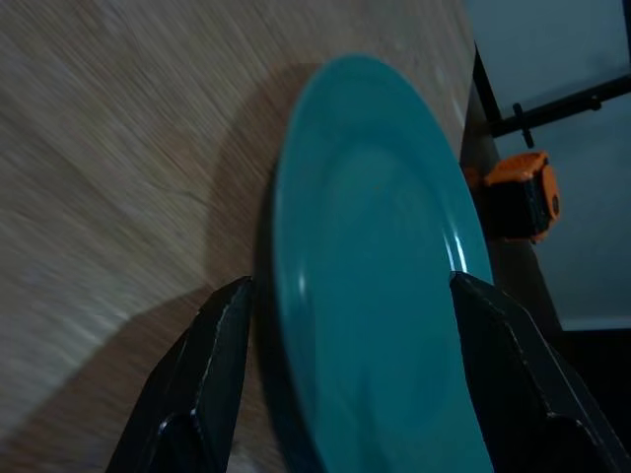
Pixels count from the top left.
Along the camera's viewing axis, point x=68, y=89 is 0.083 m out.
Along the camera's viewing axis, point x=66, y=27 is 0.085 m out.
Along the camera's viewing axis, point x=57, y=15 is 0.084 m out.
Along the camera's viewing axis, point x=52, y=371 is 0.073 m out.
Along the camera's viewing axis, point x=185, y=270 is 0.098 m out.
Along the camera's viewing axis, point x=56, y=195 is 0.077 m out.
